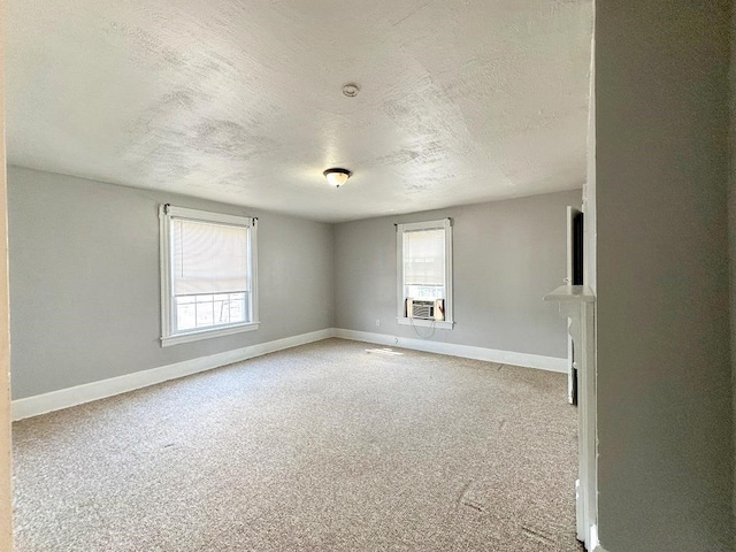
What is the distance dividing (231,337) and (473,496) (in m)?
4.00

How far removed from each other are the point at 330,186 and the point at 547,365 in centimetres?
368

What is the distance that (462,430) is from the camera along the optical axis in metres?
2.79

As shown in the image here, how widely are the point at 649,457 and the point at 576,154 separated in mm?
2656

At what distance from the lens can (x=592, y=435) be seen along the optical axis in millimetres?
1378

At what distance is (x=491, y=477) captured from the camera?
7.08 feet

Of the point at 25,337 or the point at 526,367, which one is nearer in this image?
the point at 25,337

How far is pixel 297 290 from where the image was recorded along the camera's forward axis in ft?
19.7

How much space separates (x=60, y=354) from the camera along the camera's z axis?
3.33 metres

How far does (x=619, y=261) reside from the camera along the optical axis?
1131mm

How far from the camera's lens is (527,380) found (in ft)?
13.2

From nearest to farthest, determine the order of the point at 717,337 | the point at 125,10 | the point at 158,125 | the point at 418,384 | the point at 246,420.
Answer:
the point at 717,337, the point at 125,10, the point at 158,125, the point at 246,420, the point at 418,384

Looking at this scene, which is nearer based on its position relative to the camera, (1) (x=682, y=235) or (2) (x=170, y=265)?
(1) (x=682, y=235)

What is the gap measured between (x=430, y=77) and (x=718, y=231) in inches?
55.4

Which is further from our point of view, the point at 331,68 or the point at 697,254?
the point at 331,68

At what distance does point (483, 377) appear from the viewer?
4.14 m

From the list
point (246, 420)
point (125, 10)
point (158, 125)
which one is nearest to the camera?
point (125, 10)

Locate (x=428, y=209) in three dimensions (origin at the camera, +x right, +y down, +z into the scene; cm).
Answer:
(100, -110, 544)

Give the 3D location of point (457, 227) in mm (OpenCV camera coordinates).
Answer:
(1407, -772, 5188)

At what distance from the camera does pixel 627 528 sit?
44.4 inches

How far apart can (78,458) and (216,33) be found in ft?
9.78

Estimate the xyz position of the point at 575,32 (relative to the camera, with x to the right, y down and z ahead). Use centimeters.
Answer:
(92, -107, 145)

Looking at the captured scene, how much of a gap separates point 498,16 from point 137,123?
2.32 meters
